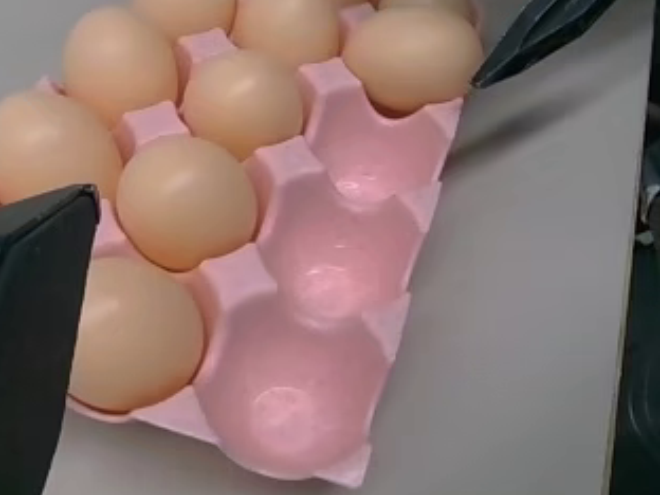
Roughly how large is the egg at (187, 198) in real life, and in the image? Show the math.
Physical size ~ 3.7 cm
Opposite edges: (125, 230), (242, 171)
Size in pixels = sqrt((242 - 125)**2 + (230 - 171)**2) = 131 px
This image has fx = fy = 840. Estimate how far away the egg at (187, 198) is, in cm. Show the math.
Distance = focal length * physical size / size in pixels = 840 * 3.7 / 131 = 23.7 cm
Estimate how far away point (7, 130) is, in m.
0.235
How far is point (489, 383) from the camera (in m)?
0.244
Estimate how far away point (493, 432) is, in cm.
23.2
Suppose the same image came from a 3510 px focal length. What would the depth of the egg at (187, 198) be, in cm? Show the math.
Distance = focal length * physical size / size in pixels = 3510 * 3.7 / 131 = 99.1 cm
